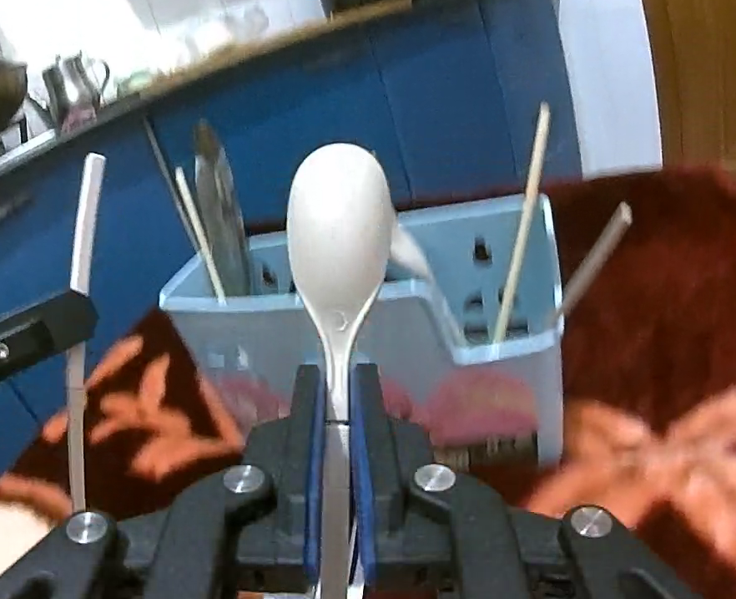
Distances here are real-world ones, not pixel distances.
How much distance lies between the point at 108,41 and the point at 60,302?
46.29 inches

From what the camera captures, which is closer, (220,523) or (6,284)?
(220,523)

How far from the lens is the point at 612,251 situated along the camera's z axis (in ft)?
1.163

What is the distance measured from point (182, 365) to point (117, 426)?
0.075 metres

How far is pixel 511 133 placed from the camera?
1262mm

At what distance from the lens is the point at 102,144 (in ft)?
2.132

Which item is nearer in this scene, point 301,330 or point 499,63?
point 301,330

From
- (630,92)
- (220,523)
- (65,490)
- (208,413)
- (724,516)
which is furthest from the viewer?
(630,92)

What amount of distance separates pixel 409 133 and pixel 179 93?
19.73 inches

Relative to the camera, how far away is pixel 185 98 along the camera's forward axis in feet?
2.337

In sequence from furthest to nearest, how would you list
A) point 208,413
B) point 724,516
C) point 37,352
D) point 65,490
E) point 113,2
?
point 113,2
point 208,413
point 65,490
point 724,516
point 37,352

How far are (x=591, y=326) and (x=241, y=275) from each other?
0.214 meters

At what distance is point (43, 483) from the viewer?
30.1 centimetres

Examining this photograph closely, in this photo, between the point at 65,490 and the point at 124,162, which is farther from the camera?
the point at 124,162

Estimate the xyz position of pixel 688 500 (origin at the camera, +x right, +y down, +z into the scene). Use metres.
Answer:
(0.142, 0.091, 0.182)

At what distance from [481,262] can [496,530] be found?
7.41 inches

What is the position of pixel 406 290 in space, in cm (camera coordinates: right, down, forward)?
(1.5, -0.3, 19.4)

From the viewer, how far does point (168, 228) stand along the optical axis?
75.7 centimetres

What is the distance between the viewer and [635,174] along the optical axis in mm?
442

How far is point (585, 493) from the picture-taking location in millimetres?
207

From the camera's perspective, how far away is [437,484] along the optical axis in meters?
0.082

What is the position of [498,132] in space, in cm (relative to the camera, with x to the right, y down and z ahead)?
(33.8, -41.7, 122.5)

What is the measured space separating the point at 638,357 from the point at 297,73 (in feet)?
2.482
